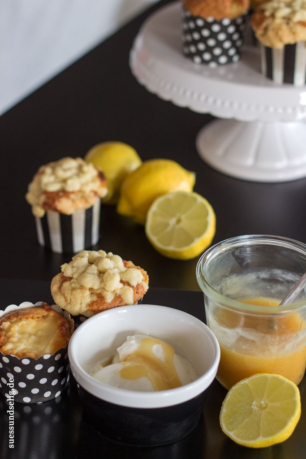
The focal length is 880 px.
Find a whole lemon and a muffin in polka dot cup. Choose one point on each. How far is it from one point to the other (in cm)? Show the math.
Whole lemon: pixel (152, 186), depth ≈ 82.4 cm
Muffin in polka dot cup: pixel (97, 284), depth ≈ 61.7 cm
Difference in the image plane ≈ 8.7 cm
Depth difference = 82.4 - 61.7 = 20.7 cm
Distance = √(difference in the image plane² + depth difference²) = √(8.7² + 20.7²) = 22.5 cm
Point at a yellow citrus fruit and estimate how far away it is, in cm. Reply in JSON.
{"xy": [261, 410], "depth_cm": 57.7}
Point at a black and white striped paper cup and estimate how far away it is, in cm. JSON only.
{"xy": [70, 229], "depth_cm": 79.1}
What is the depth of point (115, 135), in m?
1.014
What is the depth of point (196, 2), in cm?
84.9
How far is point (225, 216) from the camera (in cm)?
86.5
